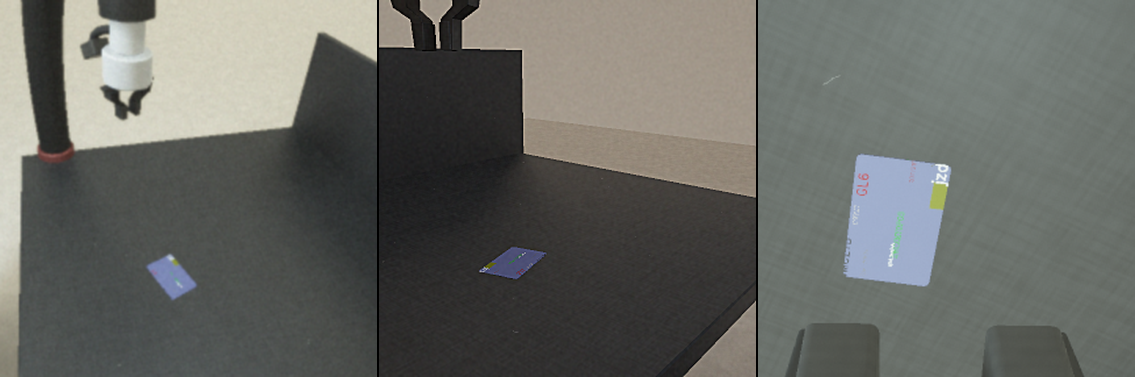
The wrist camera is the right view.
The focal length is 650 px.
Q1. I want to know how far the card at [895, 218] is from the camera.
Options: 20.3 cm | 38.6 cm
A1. 38.6 cm

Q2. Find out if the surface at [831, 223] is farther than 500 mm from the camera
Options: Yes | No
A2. No

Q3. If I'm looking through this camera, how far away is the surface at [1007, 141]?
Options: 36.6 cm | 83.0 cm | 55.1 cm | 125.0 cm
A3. 36.6 cm

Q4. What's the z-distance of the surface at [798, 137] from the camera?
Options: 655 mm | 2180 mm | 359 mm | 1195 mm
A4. 359 mm

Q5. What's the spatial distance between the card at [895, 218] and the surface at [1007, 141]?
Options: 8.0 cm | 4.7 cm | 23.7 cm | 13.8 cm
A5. 8.0 cm

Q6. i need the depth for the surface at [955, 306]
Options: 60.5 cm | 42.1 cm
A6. 42.1 cm

